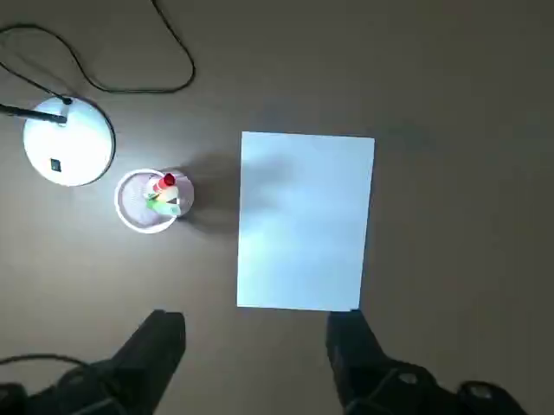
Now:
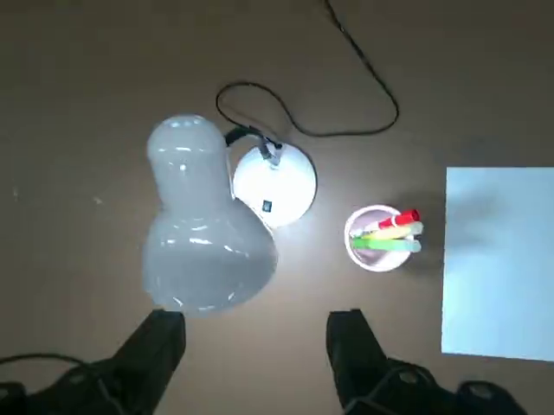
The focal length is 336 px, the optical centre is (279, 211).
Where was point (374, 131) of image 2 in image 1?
[171, 90]
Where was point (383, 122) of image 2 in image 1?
[181, 80]
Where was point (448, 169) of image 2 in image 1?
[243, 133]
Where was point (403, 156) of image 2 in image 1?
[200, 118]
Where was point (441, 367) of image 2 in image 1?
[237, 319]
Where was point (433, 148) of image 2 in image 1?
[229, 110]
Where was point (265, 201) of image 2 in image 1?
[52, 160]
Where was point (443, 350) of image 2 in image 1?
[239, 304]
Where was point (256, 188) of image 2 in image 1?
[41, 145]
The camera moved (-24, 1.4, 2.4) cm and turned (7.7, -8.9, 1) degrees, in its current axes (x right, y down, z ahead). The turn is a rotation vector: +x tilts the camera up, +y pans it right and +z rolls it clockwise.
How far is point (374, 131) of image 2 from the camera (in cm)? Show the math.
Same point in image 1: (171, 90)
Lens distortion: small
With the camera's turn undone = (171, 90) rotated by (-7.7, 8.9, -1) degrees = (228, 144)
Shift in x = 228 − 374 = -146 px
Pixels from centre = 228 − 279 = -51 px
Depth = (focal length × move right − pixels from centre × move ahead) / shift = (336 × (-24) − (-51) × 2.4) / (-146) = (-8064 − (-122.4)) / (-146) = -7941.6 / (-146) = 54.4 cm
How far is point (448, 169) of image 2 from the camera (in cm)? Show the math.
Same point in image 1: (243, 133)
Lens distortion: small
With the camera's turn undone = (243, 133) rotated by (-7.7, 8.9, -1) degrees = (295, 180)
Shift in x = 295 − 448 = -153 px
Pixels from centre = 295 − 279 = 16 px
Depth = (focal length × move right − pixels from centre × move ahead) / shift = (336 × (-24) − 16 × 2.4) / (-153) = (-8064 − 38.4) / (-153) = -8102.4 / (-153) = 53.0 cm
